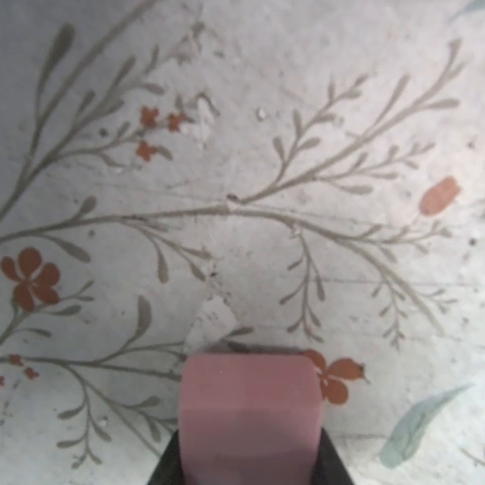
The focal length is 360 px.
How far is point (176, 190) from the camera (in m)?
0.076
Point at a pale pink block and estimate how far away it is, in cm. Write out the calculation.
Position in the image: (251, 397)
Edges: (181, 458), (315, 458)
Size in pixels = 315 − 181 = 134 px
Actual size ≈ 2.9 cm
Depth = focal length × actual size ÷ size in pixels = 360 × 2.9 ÷ 134 = 7.8 cm
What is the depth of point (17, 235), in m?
0.083
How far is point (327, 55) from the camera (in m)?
0.065
